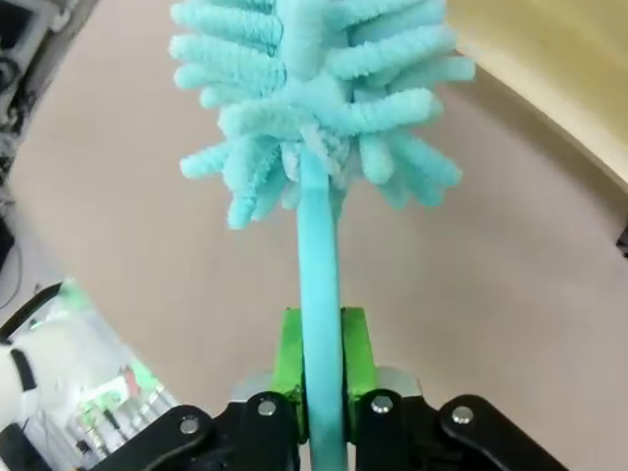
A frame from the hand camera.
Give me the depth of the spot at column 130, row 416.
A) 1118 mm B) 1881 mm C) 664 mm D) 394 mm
C
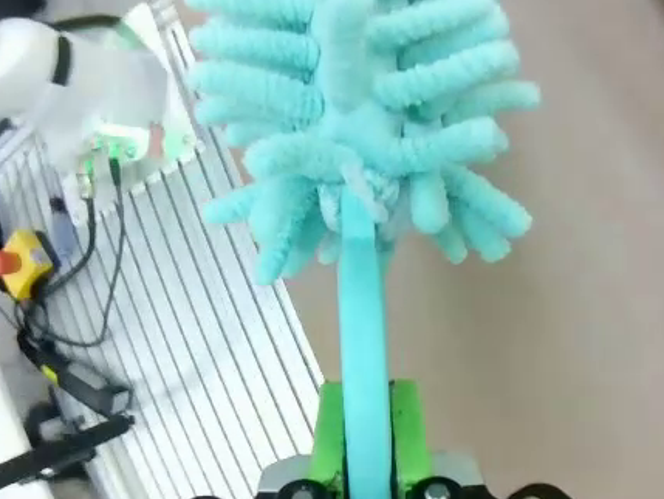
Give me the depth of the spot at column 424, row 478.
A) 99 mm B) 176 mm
A
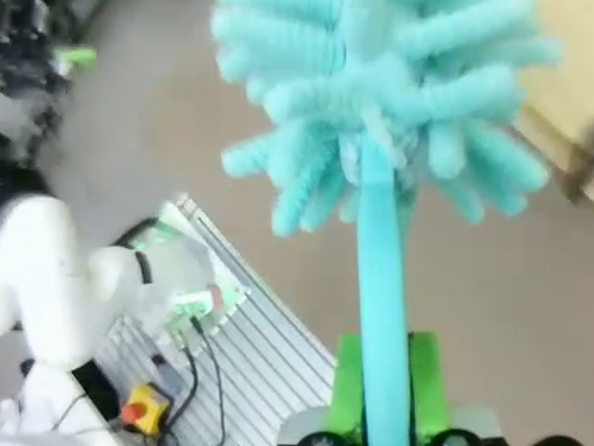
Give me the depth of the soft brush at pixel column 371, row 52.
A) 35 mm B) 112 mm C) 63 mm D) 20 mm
B
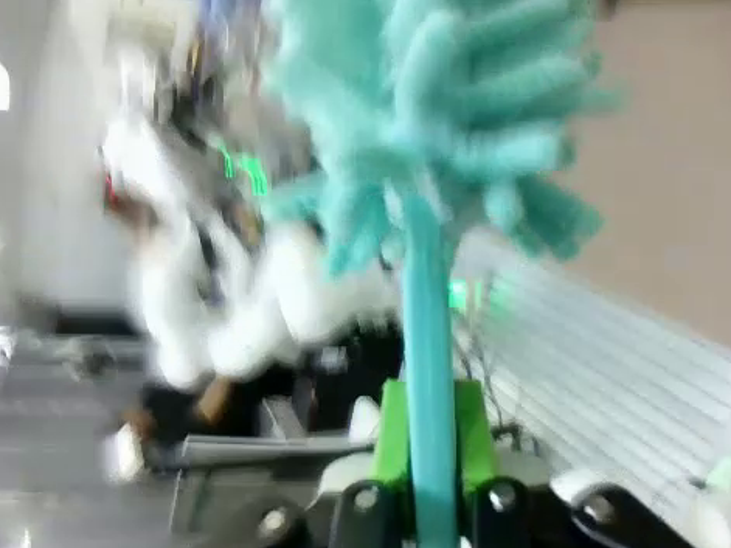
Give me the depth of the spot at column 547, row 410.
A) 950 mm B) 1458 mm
A
